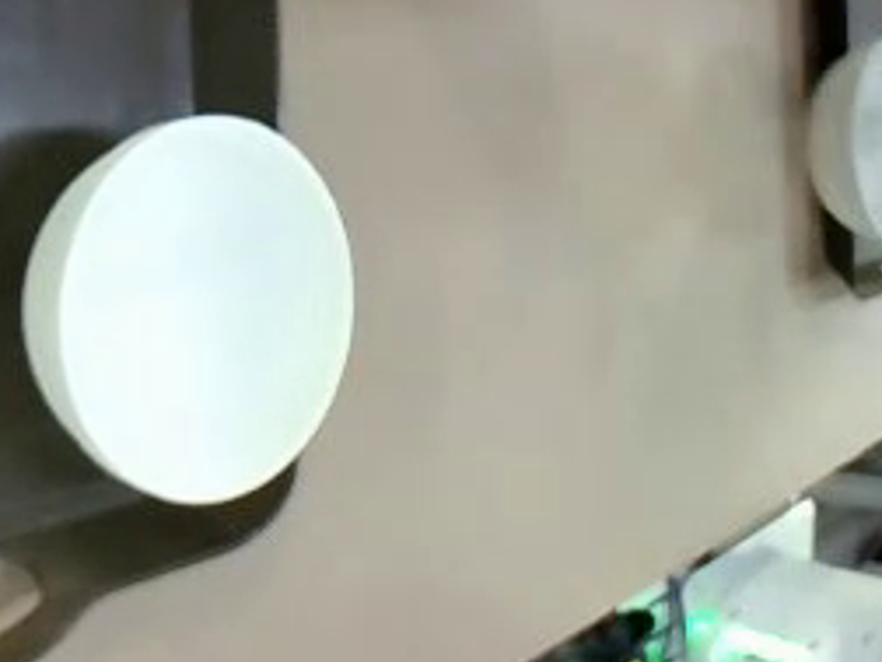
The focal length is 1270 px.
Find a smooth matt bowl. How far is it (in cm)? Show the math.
Location: (187, 306)
Endpoints: (189, 120), (189, 502)
Apparent size = 502 - 120 = 382 px
Physical size ~ 10.9 cm
Depth = focal length * physical size / apparent size = 1270 * 10.9 / 382 = 36.2 cm
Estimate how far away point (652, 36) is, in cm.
65.0
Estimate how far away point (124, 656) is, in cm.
40.8
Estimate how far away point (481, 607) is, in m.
0.559
